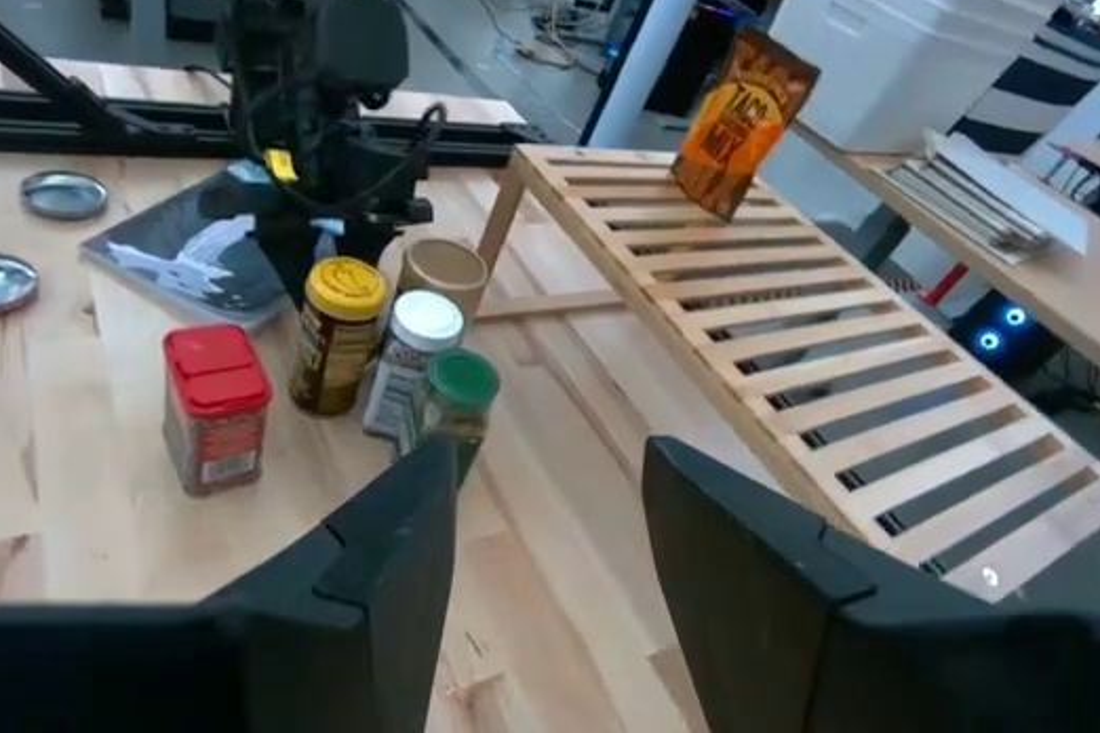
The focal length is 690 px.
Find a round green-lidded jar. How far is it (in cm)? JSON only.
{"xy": [458, 392], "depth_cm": 38.9}
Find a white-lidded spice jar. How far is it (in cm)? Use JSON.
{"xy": [424, 333], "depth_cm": 41.3}
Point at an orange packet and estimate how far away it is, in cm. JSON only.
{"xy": [753, 104], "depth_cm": 48.6}
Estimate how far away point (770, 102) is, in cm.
47.5
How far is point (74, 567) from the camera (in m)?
0.36
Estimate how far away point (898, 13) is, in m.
1.06
